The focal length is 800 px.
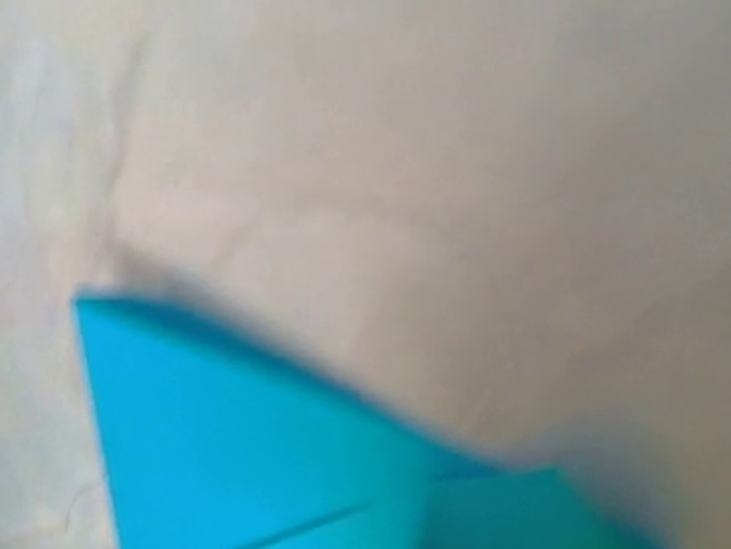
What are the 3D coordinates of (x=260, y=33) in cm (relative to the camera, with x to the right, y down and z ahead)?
(-1.0, -2.4, 8.2)

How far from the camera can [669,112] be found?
0.058 m

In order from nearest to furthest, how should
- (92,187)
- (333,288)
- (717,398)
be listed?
(717,398), (333,288), (92,187)

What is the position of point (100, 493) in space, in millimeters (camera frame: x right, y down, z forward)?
(-47, 39, 141)

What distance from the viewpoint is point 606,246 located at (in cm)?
6.4

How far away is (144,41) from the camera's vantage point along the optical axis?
0.094 m

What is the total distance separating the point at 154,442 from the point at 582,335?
0.070 meters

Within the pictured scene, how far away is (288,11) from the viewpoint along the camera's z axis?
79 mm

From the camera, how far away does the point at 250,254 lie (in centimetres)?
9.4

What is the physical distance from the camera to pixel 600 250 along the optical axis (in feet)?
0.213

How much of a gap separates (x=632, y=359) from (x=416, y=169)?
0.026m

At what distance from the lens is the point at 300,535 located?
100mm

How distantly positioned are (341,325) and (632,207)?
0.120 feet

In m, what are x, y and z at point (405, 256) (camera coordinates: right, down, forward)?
(0.004, -0.002, 0.079)

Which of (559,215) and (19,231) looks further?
(19,231)

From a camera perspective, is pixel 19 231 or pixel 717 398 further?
pixel 19 231

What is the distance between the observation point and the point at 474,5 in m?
0.066

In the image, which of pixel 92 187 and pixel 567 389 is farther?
pixel 92 187

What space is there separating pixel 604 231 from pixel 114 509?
9.7cm

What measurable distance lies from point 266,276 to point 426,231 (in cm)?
2.5

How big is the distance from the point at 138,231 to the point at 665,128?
7.2 cm

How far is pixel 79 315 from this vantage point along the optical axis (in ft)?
0.378

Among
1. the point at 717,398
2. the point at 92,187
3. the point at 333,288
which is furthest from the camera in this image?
the point at 92,187
